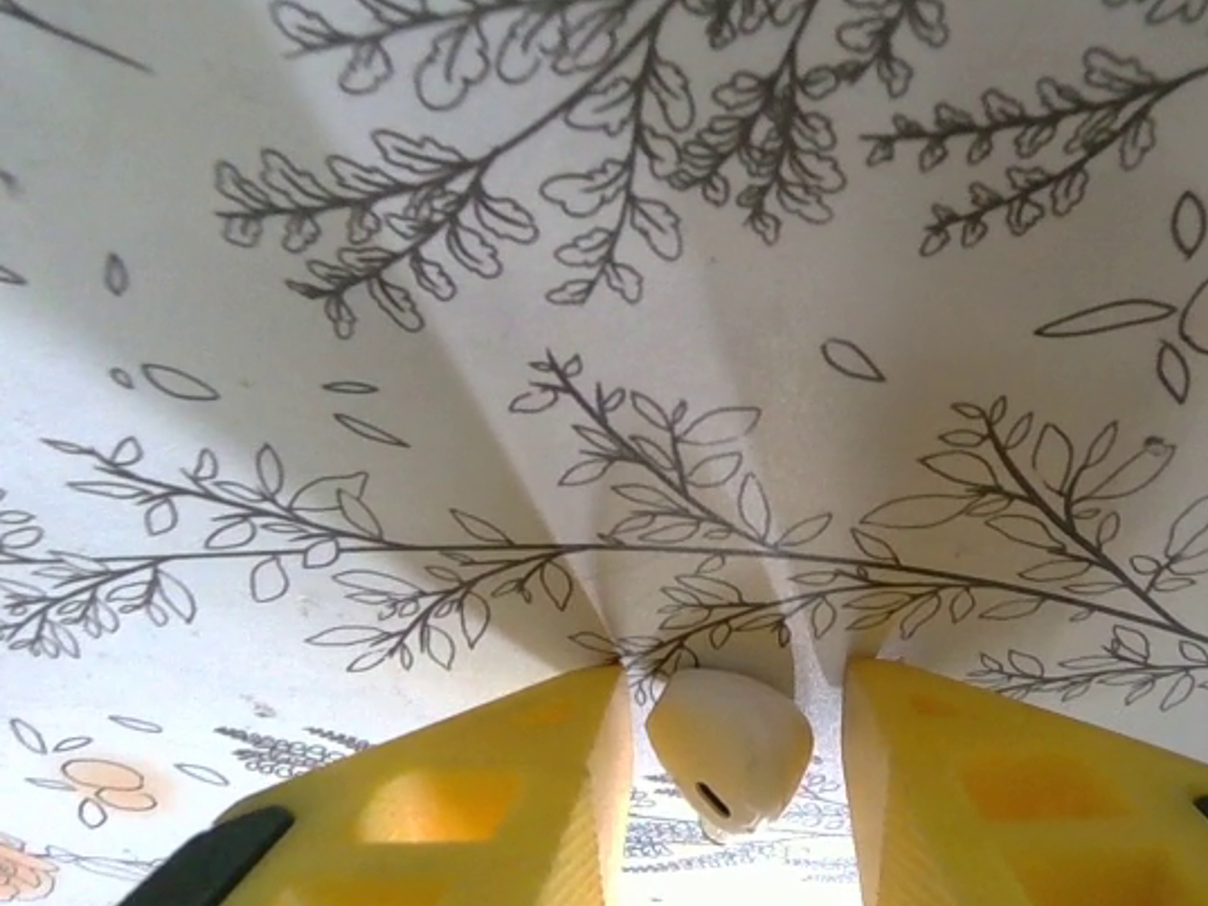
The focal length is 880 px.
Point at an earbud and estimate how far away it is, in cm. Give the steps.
Location: (732, 740)
Edges: (687, 670), (780, 813)
Apparent size = √((780 - 687)² + (813 - 670)²) = 171 px
Physical size ≈ 1.7 cm
Distance = focal length × physical size / apparent size = 880 × 1.7 / 171 = 8.7 cm
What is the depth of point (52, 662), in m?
0.089
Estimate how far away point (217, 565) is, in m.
0.079
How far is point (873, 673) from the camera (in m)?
0.085
